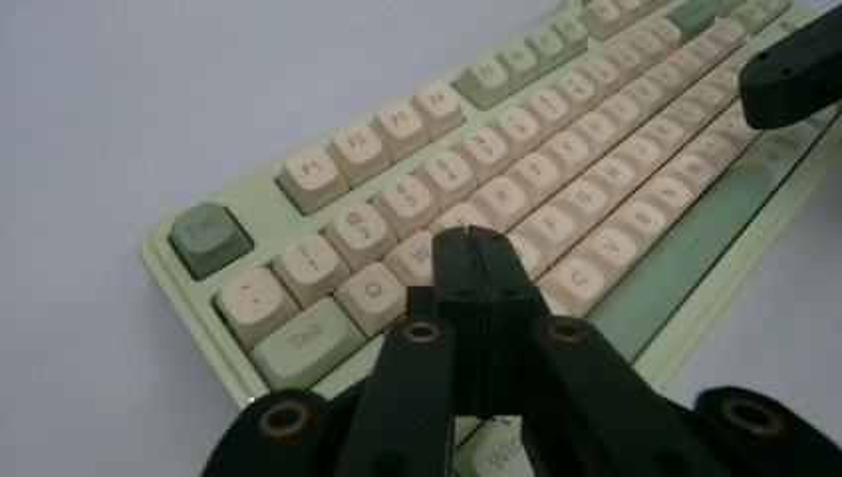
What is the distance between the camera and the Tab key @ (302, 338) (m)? 0.118
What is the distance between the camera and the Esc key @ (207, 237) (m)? 0.126
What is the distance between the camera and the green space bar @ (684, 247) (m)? 0.147
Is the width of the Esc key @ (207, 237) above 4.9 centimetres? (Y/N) N
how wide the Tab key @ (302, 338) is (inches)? 0.7
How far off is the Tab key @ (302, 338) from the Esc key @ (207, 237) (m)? 0.042
